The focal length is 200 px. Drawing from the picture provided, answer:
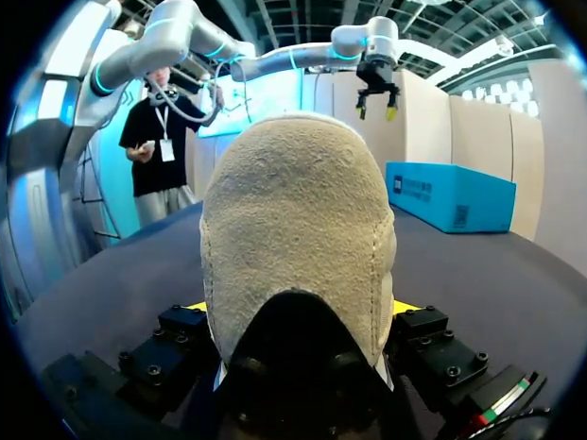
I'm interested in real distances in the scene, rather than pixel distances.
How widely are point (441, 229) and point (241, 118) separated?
1771 mm

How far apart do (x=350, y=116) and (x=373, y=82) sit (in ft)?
4.625

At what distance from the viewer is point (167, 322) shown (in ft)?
0.225

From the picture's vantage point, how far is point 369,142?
162.0 centimetres

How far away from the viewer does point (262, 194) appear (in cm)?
6.4

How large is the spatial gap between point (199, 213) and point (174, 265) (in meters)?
0.277

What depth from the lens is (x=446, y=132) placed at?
1478 millimetres

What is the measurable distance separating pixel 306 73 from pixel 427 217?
1.999m

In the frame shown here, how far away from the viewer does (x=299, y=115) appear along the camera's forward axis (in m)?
0.064

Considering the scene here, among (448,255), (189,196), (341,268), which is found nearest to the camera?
(341,268)

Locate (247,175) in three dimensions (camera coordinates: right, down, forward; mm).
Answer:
(-16, -15, 65)

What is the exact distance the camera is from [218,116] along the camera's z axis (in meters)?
1.651

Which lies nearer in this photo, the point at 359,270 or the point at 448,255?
the point at 359,270

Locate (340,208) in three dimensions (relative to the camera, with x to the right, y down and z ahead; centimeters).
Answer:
(1.5, -0.4, 6.3)

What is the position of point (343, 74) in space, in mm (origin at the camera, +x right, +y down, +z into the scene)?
(474, -1461, 1547)

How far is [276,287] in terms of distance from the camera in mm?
60

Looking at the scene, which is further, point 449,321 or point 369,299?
point 449,321

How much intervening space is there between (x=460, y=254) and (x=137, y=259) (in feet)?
1.595

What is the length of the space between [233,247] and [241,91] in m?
1.963

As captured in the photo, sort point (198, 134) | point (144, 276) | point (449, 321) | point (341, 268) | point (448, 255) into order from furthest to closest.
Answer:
1. point (198, 134)
2. point (448, 255)
3. point (144, 276)
4. point (449, 321)
5. point (341, 268)

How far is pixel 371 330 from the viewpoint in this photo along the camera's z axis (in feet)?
0.199

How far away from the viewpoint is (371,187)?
0.213 ft

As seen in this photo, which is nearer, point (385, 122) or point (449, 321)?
point (449, 321)
